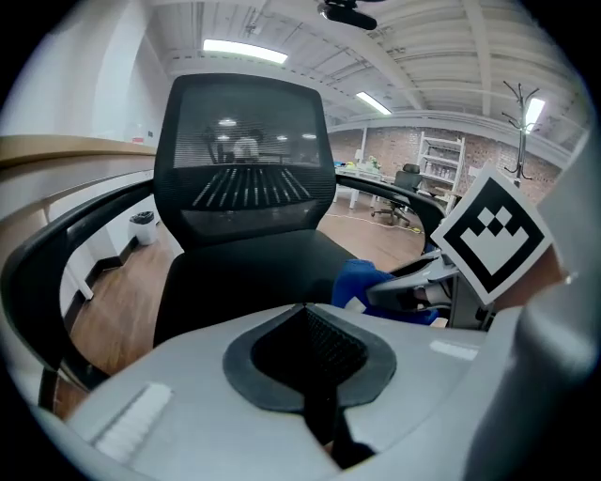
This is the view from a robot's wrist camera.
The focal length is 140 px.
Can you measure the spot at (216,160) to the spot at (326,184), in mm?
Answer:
317 mm.
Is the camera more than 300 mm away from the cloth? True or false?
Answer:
False.
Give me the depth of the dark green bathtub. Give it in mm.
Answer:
Not in this picture.
